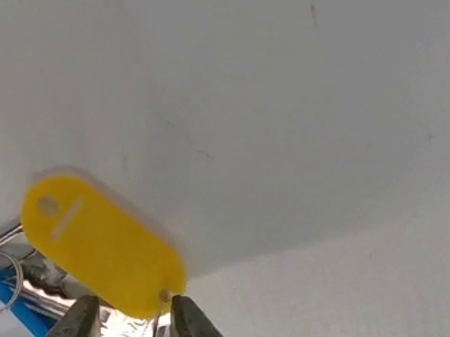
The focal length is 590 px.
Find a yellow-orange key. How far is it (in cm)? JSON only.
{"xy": [81, 229], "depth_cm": 15.5}
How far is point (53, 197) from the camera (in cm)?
15.5
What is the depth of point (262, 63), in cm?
14.2
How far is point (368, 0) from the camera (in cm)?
13.5
